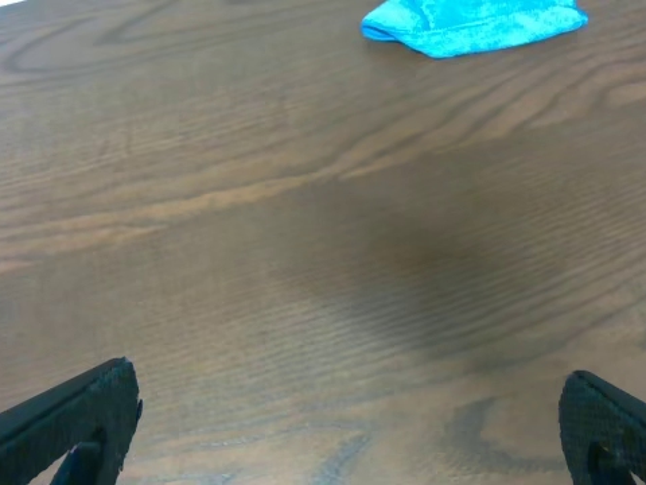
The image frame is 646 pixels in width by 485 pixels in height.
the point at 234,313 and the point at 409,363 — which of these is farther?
the point at 234,313

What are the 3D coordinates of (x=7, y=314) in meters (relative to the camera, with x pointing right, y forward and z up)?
(-0.230, 0.330, -0.053)

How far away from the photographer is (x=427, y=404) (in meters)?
0.261

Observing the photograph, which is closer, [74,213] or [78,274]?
[78,274]

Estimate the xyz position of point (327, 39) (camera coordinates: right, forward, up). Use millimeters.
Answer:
(5, 413, 193)

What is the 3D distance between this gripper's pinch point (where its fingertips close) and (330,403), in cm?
18.6

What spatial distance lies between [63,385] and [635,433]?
9.9 centimetres

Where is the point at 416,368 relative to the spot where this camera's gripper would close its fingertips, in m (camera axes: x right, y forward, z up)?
(0.054, 0.176, -0.045)

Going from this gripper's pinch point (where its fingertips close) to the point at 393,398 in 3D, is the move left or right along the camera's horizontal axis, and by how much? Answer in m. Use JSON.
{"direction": "right", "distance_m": 0.038}

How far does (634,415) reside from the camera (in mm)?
69

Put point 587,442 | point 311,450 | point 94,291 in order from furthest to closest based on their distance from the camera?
point 94,291, point 311,450, point 587,442

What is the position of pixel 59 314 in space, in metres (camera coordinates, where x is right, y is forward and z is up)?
(-0.189, 0.324, -0.052)

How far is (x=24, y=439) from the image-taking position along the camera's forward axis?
6.7 cm

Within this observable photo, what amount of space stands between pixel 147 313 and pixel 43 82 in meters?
0.284

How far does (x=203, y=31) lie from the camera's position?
0.443 metres

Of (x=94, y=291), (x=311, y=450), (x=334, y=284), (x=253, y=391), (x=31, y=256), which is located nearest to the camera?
(x=311, y=450)

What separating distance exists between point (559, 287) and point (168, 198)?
0.973 feet

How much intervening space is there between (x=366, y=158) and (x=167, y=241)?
6.57 inches

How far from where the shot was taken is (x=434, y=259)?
11.84 inches

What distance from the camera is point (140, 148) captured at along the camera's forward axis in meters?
0.384

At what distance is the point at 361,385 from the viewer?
10.68 inches

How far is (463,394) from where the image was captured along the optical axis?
26.0 cm

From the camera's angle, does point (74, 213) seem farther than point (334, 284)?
Yes

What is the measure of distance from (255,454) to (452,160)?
24.7 centimetres

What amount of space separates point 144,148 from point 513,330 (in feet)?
1.071

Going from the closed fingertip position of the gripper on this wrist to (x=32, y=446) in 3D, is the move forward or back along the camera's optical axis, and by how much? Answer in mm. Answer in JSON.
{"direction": "back", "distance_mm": 27}

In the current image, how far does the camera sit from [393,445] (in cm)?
25.4
